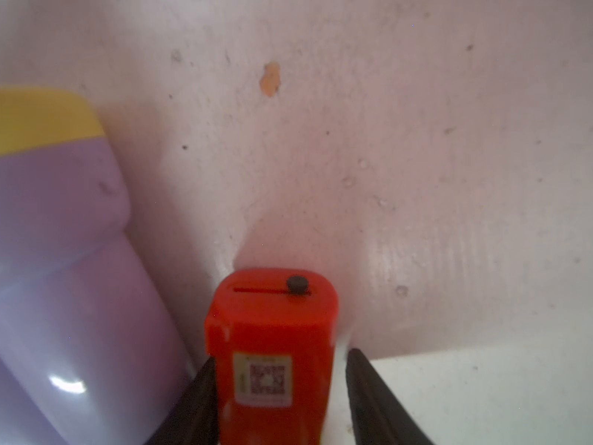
The white sticker is roughly 16 millimetres across.
The white sticker lies at roughly 68 millimetres from the camera.
